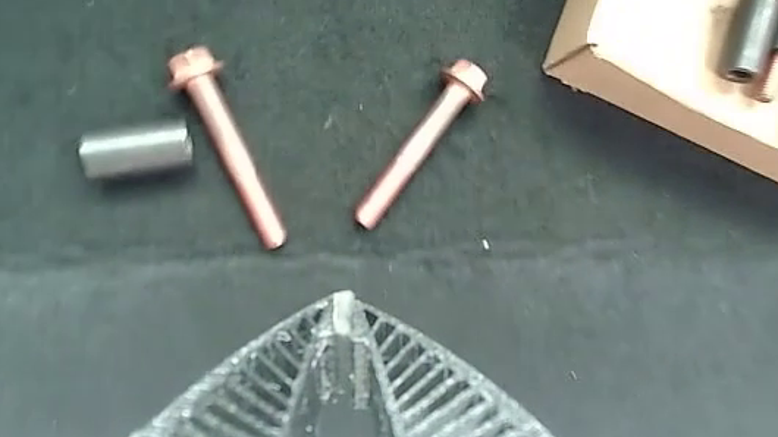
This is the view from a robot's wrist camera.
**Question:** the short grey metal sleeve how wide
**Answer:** ~1.5 cm

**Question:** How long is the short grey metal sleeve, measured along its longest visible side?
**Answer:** ~3.5 cm

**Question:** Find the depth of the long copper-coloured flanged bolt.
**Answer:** ~22.1 cm

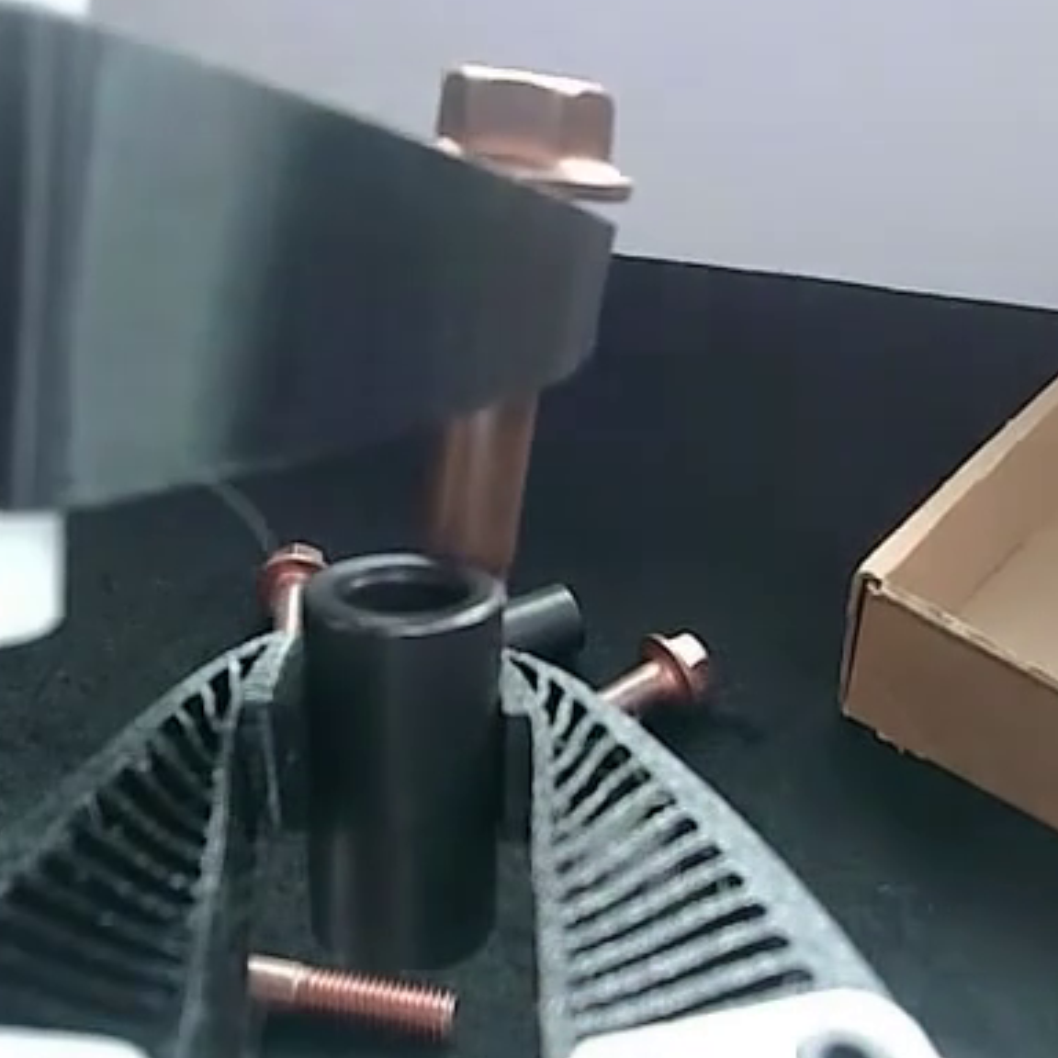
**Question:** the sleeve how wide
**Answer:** ~1.9 cm

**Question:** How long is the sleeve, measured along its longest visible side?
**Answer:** ~4.1 cm

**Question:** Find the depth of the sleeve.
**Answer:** ~11.7 cm

